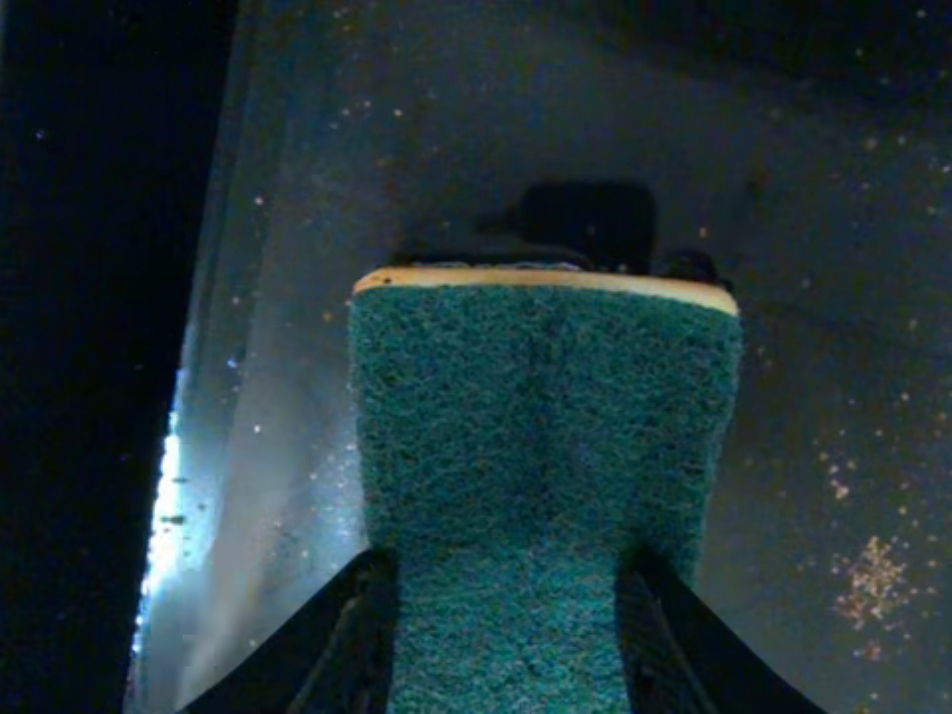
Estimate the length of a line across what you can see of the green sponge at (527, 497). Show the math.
True span ≈ 4.8 cm
Endpoints: (365, 497), (707, 497)
Apparent span = 707 - 365 = 342 px
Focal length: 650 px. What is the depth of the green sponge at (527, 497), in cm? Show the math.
Distance = focal length · true span / apparent span = 650 · 4.8 / 342 = 9.1 cm
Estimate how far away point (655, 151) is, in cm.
10.8
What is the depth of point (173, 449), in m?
0.122
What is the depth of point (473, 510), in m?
0.092
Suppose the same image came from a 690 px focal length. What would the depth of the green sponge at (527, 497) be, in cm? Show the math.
Distance = focal length · true span / apparent span = 690 · 4.8 / 342 = 9.7 cm
